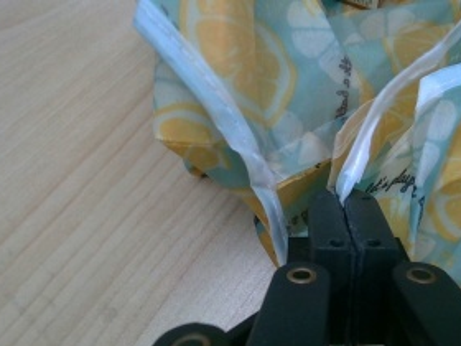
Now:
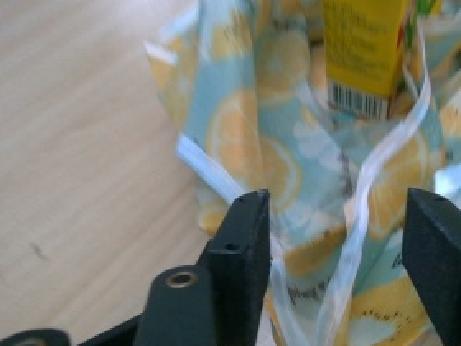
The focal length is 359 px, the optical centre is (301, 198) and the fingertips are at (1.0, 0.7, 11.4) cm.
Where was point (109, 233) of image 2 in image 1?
[57, 146]
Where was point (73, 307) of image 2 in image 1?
[22, 231]
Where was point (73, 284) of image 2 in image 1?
[19, 206]
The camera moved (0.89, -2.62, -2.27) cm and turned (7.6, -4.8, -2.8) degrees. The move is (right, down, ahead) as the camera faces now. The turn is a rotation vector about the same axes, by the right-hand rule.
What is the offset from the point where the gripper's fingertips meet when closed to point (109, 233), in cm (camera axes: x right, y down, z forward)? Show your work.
Match in image 1: (57, 146)
Lens distortion: small
With the camera's turn undone = (57, 146) rotated by (-7.6, 4.8, 2.8) degrees = (103, 185)
Parallax in y = 185 − 233 = -48 px
Pixels from centre = 185 − 198 = -13 px
Depth = (focal length × move down − pixels from centre × move ahead) ÷ parallax = (359 × (-2.62) − (-13) × (-2.27)) ÷ (-48) = (-940.58 − 29.51) ÷ (-48) = -970.09 ÷ (-48) = 20.2 cm
Right of the camera = (x − centre x) × depth ÷ focal length = (109 − 301) × 20.2 ÷ 359 = -10.8 cm
Down from the camera = (y − centre y) × depth ÷ focal length = (233 − 198) × 20.2 ÷ 359 = 2.0 cm
From the fingertips = (right, down, depth) − fingertips = (-10.8, 2.0, 20.2) − (1.0, 0.7, 11.4) = (-11.8, 1.3, 8.8) cm
Between the fingers? no
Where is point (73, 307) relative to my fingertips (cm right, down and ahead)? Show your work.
Match in image 1: (22, 231)
Lens distortion: small
With the camera's turn undone = (22, 231) rotated by (-7.6, 4.8, 2.8) degrees = (61, 264)
Parallax in y = 264 − 307 = -43 px
Pixels from centre = 264 − 198 = 66 px
Depth = (focal length × move down − pixels from centre × move ahead) ÷ parallax = (359 × (-2.62) − 66 × (-2.27)) ÷ (-43) = (-940.58 − (-149.82)) ÷ (-43) = -790.76 ÷ (-43) = 18.4 cm
Right of the camera ≈ -11.8 cm
Down from the camera ≈ 5.7 cm
From the fingertips = (right, down, depth) − fingertips = (-11.8, 5.7, 18.4) − (1.0, 0.7, 11.4) = (-12.8, 5.0, 7.0) cm
Between the fingers? no
